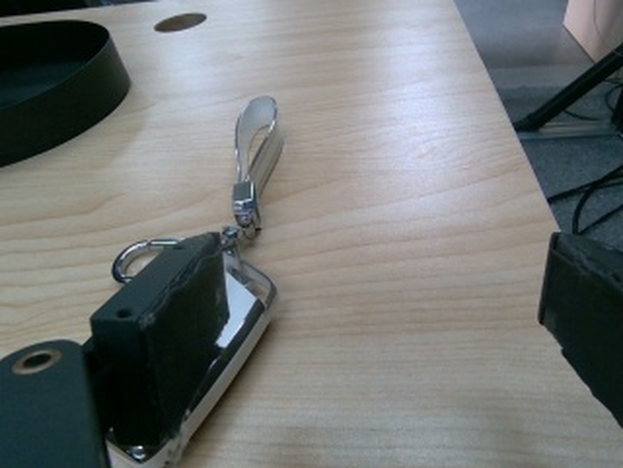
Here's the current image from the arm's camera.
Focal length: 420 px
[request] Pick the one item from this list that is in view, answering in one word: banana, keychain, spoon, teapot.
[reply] Keychain
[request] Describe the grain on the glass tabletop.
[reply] The tabletop is wood-look, not glass.
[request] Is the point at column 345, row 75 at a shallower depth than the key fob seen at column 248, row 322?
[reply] no
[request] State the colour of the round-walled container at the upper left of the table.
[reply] Black
